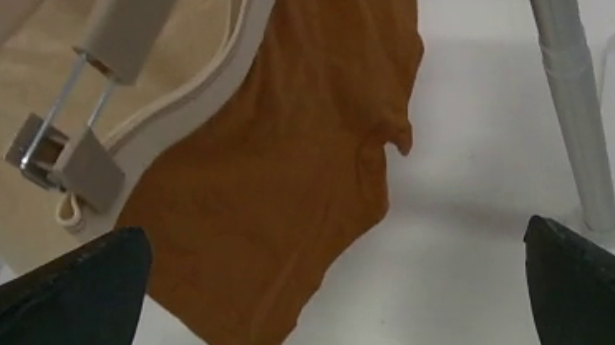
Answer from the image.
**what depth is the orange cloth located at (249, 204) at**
39.0 cm

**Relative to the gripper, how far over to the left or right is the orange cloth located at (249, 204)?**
5.9 cm to the left

